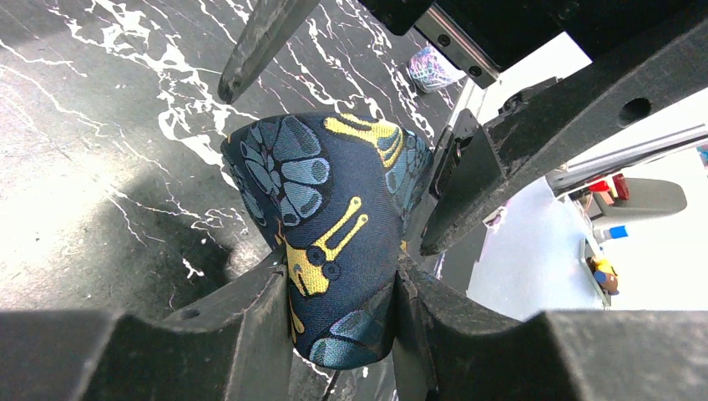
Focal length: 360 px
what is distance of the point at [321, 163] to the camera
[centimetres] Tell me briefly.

Depth: 9.8 cm.

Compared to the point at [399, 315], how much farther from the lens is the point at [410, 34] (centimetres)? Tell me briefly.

Close to 40.8 cm.

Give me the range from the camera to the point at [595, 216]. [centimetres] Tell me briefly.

About 280.4 cm from the camera.

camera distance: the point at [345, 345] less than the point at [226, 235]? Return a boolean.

true

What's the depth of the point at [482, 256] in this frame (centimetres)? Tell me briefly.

46.8 cm.

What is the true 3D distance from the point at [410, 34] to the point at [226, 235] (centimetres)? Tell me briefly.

I'd say 41.1 cm.

